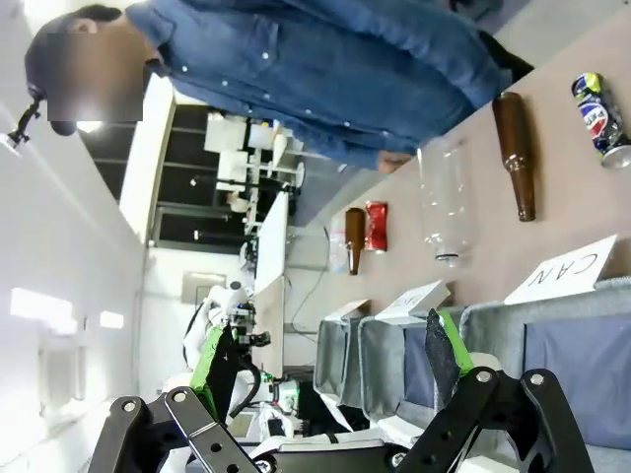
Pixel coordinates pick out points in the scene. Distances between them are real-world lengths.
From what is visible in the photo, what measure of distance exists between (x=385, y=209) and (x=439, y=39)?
18.02 inches

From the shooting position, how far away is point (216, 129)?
164.02 inches

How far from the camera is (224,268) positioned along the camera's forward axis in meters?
6.223

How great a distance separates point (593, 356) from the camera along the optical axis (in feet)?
1.049

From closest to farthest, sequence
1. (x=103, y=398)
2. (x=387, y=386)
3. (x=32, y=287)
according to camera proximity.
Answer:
(x=387, y=386), (x=32, y=287), (x=103, y=398)

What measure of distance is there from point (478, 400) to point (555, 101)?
0.497 meters

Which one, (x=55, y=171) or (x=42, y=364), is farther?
(x=55, y=171)

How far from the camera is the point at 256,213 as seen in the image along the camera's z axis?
18.815 feet

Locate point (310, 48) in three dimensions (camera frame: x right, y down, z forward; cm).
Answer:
(-1.0, -33.8, 56.2)

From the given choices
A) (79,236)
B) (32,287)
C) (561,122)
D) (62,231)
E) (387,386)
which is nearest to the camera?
(561,122)

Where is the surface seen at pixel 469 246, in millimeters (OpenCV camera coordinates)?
(268, 6, 590)

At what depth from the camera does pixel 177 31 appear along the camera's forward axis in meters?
0.547

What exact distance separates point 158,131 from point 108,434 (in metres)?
5.682

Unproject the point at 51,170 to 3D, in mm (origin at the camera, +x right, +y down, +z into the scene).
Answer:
(-2099, -577, 2269)

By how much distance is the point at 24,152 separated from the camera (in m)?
1.803

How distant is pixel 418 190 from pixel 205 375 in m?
0.721

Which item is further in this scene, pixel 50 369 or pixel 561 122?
pixel 50 369

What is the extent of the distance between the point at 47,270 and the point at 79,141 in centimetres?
126.9

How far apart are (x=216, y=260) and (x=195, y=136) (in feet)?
7.217

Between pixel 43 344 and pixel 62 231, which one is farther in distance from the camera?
pixel 62 231

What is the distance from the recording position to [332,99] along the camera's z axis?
25.62 inches

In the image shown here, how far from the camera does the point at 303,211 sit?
5.015m

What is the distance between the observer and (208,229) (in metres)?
6.316
